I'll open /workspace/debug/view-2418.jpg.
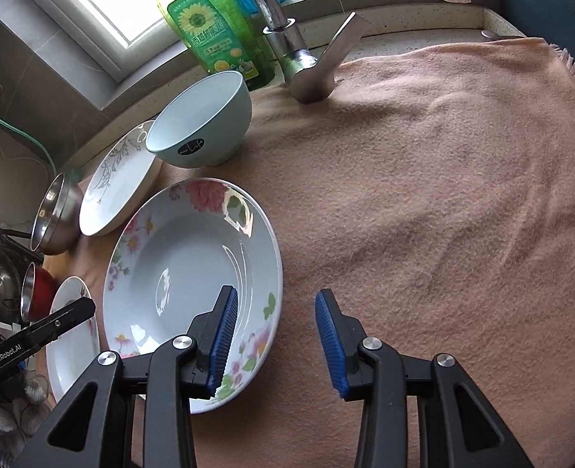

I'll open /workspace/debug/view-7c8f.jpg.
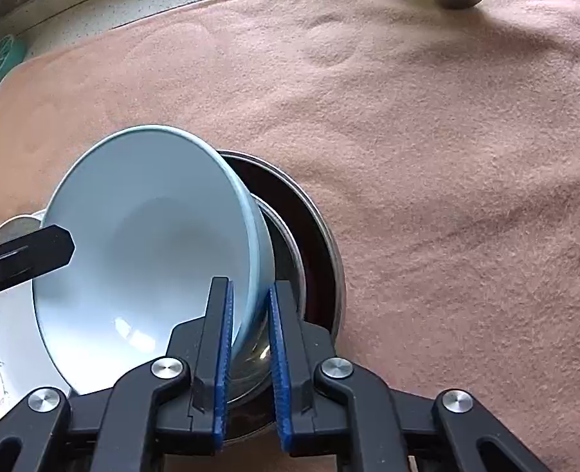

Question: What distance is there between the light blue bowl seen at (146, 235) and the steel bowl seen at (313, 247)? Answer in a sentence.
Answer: It's about 74 mm.

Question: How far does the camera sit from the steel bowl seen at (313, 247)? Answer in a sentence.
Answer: The steel bowl seen at (313, 247) sits about 170 mm away.

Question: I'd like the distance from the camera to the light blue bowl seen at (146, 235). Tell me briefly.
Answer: Maybe 169 mm.

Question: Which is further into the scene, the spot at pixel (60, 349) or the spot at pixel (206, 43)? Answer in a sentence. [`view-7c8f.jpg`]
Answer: That would be the spot at pixel (206, 43).

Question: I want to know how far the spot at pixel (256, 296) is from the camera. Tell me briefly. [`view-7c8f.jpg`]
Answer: Roughly 118 mm from the viewpoint.

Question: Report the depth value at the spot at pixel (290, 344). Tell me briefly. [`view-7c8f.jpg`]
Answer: About 95 mm.

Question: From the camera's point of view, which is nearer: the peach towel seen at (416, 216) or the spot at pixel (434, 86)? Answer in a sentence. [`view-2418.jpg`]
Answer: The peach towel seen at (416, 216) is closer to the camera.

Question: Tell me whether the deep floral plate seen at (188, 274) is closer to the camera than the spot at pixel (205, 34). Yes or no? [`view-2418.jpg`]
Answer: Yes.

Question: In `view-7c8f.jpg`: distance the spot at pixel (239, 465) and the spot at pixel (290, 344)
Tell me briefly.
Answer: Straight line: 180 mm.

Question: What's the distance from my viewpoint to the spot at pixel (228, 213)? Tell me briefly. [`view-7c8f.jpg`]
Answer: 145 mm, roughly.

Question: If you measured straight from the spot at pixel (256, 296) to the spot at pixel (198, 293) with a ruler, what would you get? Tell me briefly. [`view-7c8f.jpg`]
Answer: Just about 53 mm.

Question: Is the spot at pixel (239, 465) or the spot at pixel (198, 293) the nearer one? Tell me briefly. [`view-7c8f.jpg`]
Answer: Going with the spot at pixel (198, 293).

